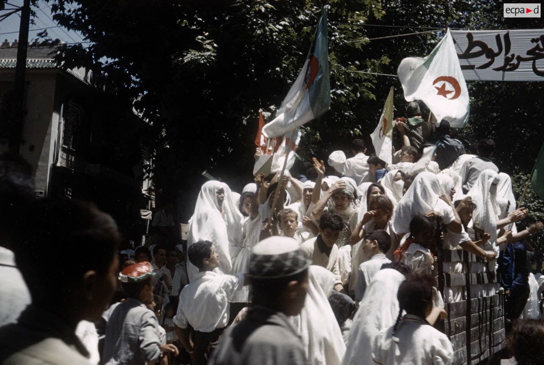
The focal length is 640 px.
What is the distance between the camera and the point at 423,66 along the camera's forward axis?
10.2 m

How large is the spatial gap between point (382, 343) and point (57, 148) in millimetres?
19711

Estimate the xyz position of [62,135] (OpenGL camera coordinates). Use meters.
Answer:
(-7.33, 1.65, -22.25)

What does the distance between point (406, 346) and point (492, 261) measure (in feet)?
11.7

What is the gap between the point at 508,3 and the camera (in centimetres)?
2120

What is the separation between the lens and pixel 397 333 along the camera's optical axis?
3.88 meters

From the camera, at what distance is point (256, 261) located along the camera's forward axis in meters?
2.60

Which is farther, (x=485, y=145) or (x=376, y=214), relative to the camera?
(x=485, y=145)

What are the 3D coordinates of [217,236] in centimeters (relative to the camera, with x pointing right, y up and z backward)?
(-56, -56, -655)

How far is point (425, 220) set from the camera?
546 cm

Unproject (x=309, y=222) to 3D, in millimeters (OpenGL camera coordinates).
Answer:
(415, -450, -7086)

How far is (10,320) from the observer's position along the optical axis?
6.53 ft

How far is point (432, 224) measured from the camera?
548 cm

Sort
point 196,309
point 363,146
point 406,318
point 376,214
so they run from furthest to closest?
point 363,146 > point 376,214 > point 196,309 > point 406,318

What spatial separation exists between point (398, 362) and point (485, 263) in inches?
135

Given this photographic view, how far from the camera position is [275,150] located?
8.50 metres

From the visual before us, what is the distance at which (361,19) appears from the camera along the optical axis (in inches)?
635

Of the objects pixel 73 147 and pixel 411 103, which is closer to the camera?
pixel 411 103

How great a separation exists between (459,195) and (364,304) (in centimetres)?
360

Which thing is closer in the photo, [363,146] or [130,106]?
[363,146]

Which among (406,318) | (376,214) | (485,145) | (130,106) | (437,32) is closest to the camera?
(406,318)

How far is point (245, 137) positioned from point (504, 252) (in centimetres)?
672

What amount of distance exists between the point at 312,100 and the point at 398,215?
1.48 metres
